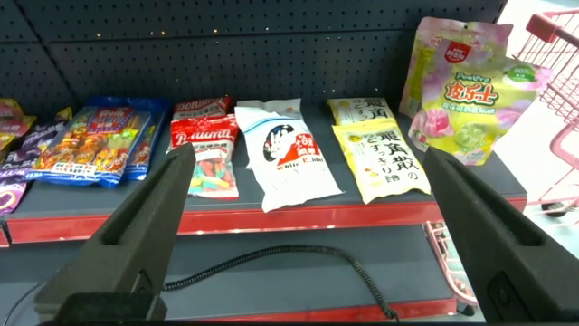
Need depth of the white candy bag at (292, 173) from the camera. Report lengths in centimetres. 46.0 cm
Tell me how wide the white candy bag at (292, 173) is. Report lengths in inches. 4.3 in
